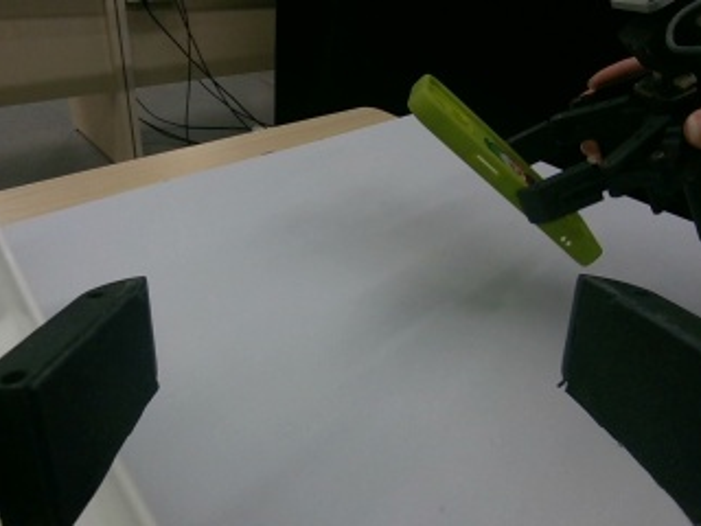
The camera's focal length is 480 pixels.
Between the spot at pixel 176,95 and the case at 498,165, the greater distance from the camera belongs to the spot at pixel 176,95.
Between the spot at pixel 198,191 and the spot at pixel 583,99, the greater distance from the camera belongs to the spot at pixel 198,191.
Between the spot at pixel 498,286 and the spot at pixel 358,459, the greater distance from the camera belongs to the spot at pixel 498,286.
